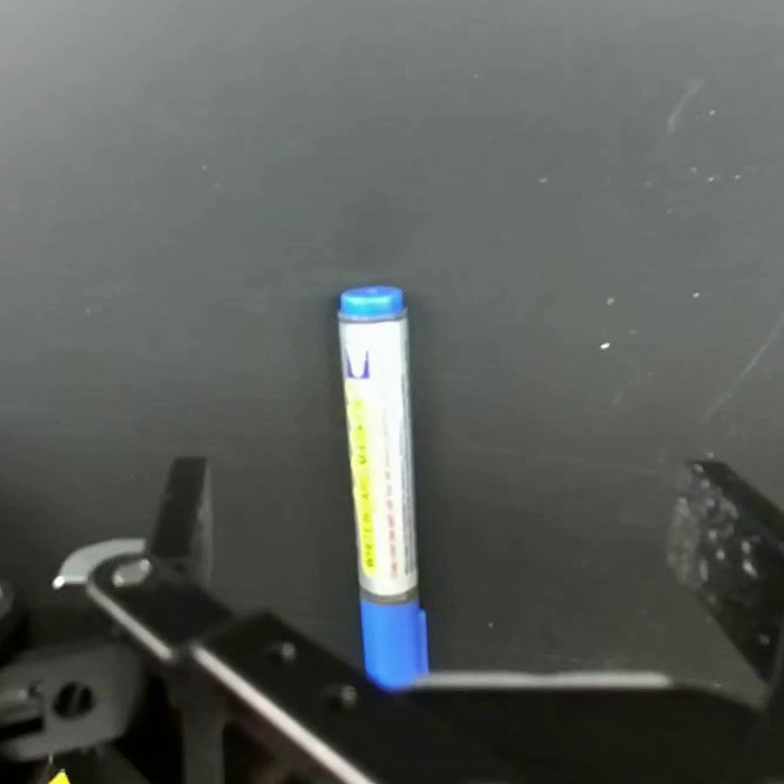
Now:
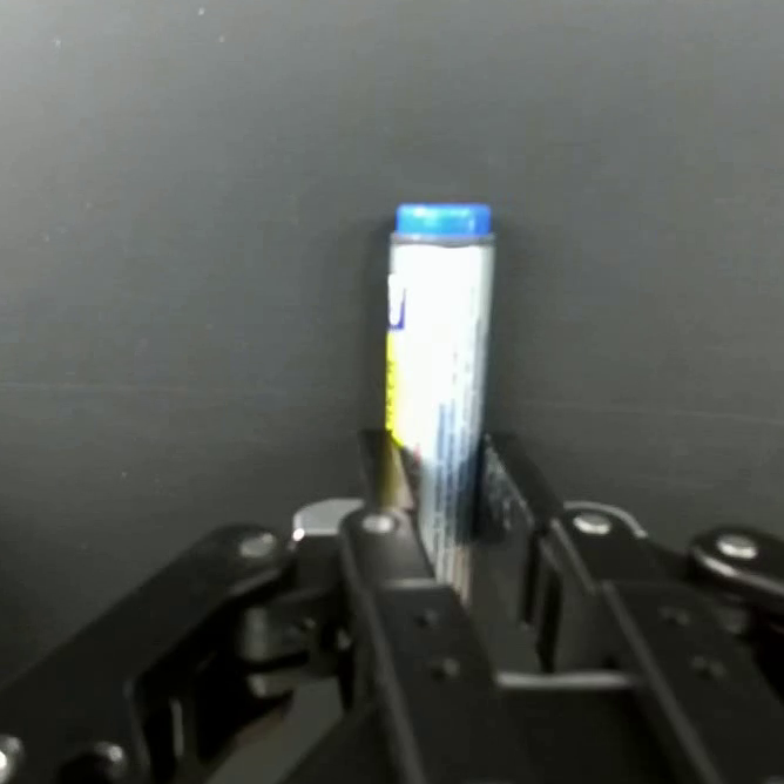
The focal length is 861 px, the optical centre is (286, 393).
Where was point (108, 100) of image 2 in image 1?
[136, 220]
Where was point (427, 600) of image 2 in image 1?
on the gripper
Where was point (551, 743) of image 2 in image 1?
on the gripper
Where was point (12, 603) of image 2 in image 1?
[46, 563]
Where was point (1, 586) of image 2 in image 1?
[39, 550]
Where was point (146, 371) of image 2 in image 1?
[152, 406]
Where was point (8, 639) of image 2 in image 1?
[42, 588]
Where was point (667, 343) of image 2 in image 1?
[513, 405]
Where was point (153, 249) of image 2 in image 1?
[162, 323]
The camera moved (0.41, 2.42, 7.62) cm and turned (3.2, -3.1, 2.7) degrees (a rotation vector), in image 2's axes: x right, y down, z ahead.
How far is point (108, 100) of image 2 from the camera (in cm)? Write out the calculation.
Same point in image 1: (136, 220)
Lens distortion: small
Without the rotation = (136, 220) rotated by (-3.2, 3.1, -2.7) degrees = (178, 277)
Shift in y = 277 - 100 = 177 px
Pixels from centre = 277 - 393 = -116 px
Depth = (focal length * move down - pixels from centre * move ahead) / shift = (861 * 2.42 - (-116) * 7.62) / 177 = (2083.62 - (-883.92)) / 177 = 2967.54 / 177 = 16.8 cm
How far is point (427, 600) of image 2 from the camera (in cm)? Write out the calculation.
Same point in image 1: it moves with the camera, so can't triangulate
Estimated depth ~ 10.2 cm
